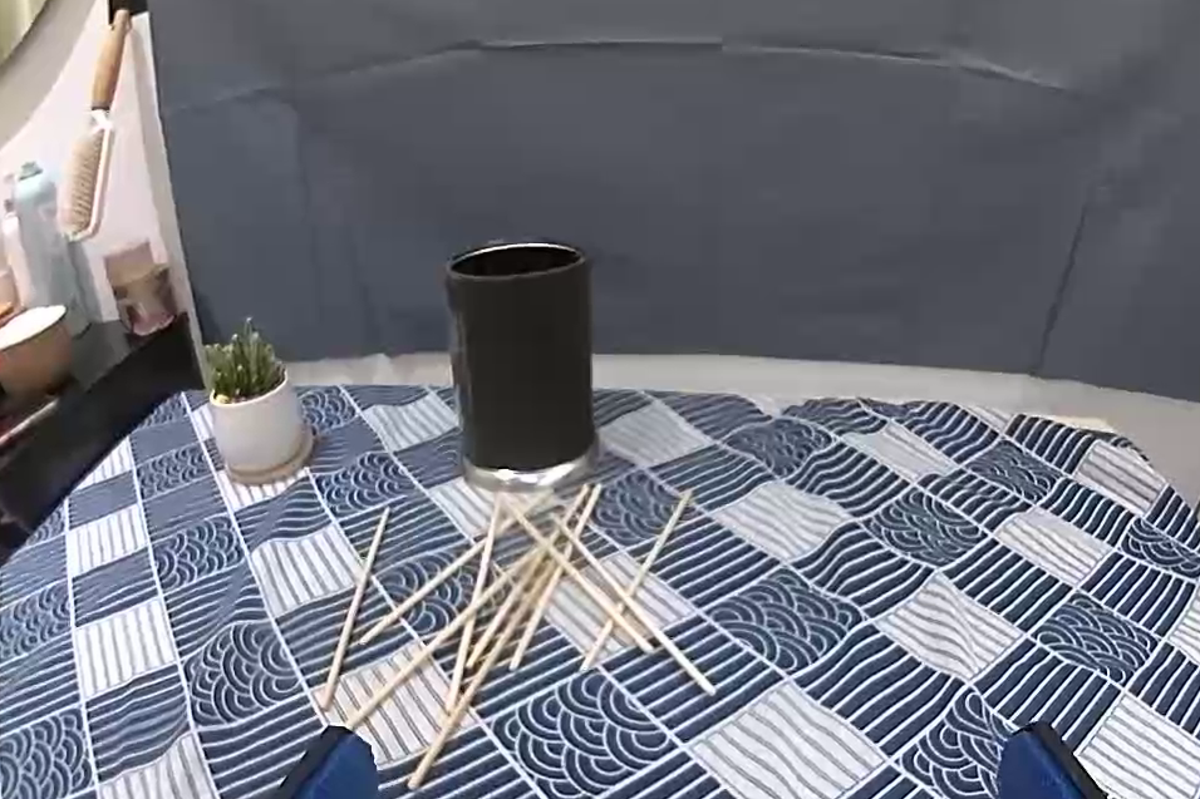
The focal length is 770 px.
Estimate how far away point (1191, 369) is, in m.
0.733
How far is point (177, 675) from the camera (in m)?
0.400
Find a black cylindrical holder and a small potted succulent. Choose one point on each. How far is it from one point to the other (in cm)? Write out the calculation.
Black cylindrical holder: at (522, 364), depth: about 52.6 cm
Small potted succulent: at (256, 415), depth: about 54.6 cm
Difference in the image plane: about 22.7 cm
Depth difference = 54.6 - 52.6 = 2.0 cm
Distance = sqrt(difference in the image plane^2 + depth difference^2) = sqrt(22.7^2 + 2.0^2) = 22.8 cm
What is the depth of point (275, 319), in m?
0.749
